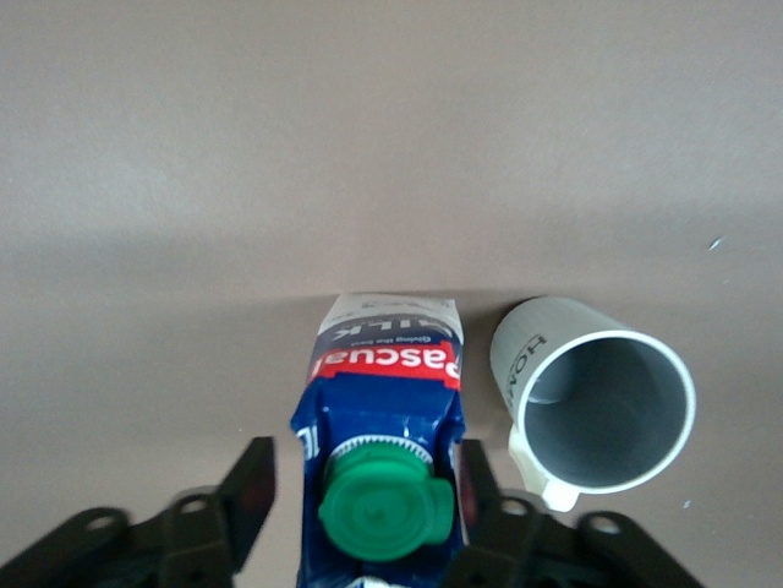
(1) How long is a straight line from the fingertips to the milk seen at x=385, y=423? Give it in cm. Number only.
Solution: 4
